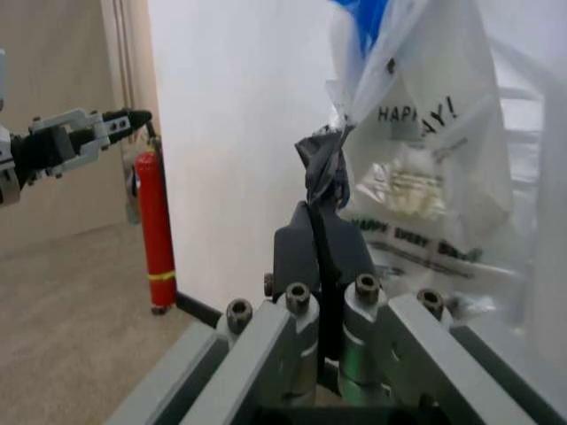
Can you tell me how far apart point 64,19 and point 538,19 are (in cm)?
235.6

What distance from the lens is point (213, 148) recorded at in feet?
2.618

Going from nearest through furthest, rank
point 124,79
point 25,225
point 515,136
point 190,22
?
point 515,136, point 190,22, point 25,225, point 124,79

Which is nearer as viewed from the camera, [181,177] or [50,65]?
[181,177]

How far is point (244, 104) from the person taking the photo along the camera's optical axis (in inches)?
27.70

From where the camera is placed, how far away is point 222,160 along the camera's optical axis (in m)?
0.782

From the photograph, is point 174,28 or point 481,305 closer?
point 481,305

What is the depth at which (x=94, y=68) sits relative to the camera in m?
1.971

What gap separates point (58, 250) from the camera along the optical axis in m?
1.711

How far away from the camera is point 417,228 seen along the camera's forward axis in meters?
0.466

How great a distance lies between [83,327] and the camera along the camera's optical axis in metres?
0.970

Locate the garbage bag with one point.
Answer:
(321, 168)

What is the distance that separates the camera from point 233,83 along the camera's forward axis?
716 mm

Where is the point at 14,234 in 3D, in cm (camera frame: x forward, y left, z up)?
(172.7, 160.3, -8.3)

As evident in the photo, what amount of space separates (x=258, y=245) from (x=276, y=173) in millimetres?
159

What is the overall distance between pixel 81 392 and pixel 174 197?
0.469 m

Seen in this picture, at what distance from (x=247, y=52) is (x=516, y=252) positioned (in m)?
0.587

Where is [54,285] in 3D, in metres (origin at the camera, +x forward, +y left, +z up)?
(1.290, 1.018, -0.236)
